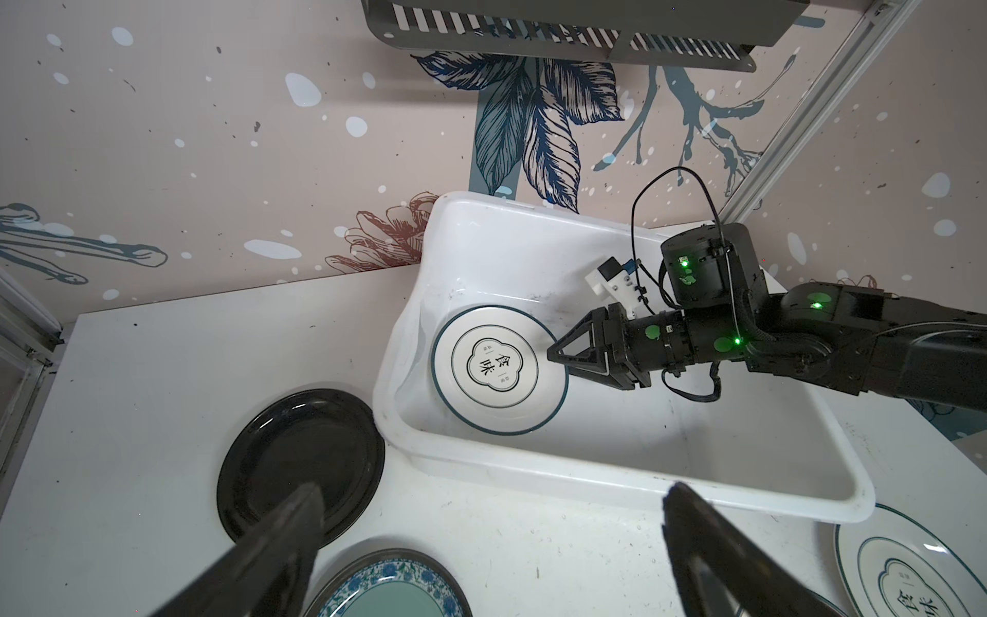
To move the black plate at [313, 438] toward the middle of the image, do I slide it left or right?
=> Right.
Sorting detections by x descending, would the black plate at [313, 438] come after or before an object sitting exactly at the image centre?
=> After.
